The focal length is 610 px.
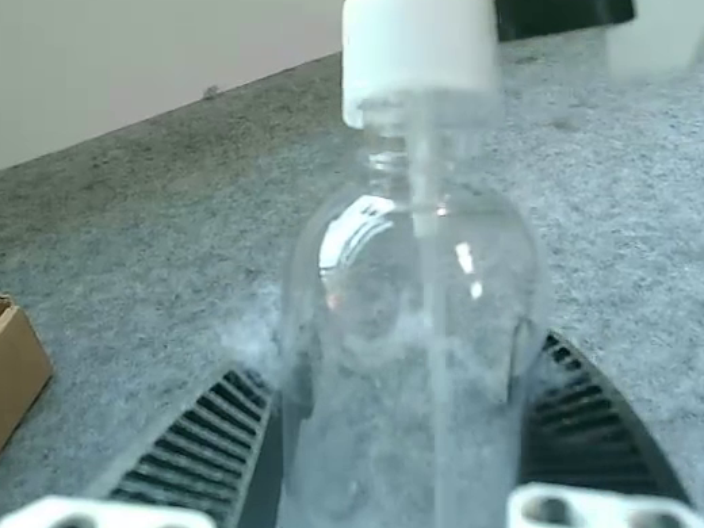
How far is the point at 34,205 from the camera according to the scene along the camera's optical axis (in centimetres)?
38.0

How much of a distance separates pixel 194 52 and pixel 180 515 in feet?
1.429

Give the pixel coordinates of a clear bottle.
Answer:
[409,308]

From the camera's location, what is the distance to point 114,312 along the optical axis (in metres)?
0.300

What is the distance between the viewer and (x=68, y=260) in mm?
334

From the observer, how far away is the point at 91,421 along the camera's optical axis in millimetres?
252

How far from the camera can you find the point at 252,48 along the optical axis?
0.482 metres

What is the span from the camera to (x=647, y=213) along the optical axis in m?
0.322

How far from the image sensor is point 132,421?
25.0cm

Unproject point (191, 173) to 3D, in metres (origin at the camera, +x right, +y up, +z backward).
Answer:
(-0.103, 0.058, -0.391)

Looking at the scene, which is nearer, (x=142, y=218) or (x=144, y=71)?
(x=142, y=218)

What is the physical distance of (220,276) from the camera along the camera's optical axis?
1.027 ft

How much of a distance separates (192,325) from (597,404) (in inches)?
8.80

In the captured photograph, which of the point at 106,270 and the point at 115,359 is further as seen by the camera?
the point at 106,270

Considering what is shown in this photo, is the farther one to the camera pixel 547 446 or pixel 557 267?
pixel 557 267

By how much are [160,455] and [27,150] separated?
402mm

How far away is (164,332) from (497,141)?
235 millimetres

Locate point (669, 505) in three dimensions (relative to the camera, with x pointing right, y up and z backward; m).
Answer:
(0.039, -0.030, -0.077)
